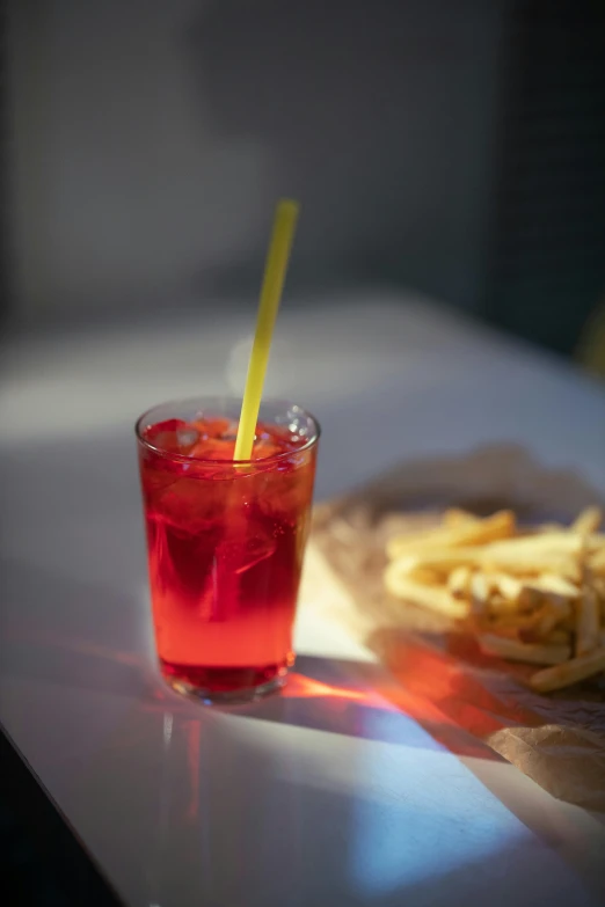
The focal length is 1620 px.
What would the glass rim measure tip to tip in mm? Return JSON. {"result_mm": 85}
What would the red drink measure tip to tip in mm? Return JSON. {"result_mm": 134}
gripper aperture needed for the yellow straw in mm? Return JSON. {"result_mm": 7}
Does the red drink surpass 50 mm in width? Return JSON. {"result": true}
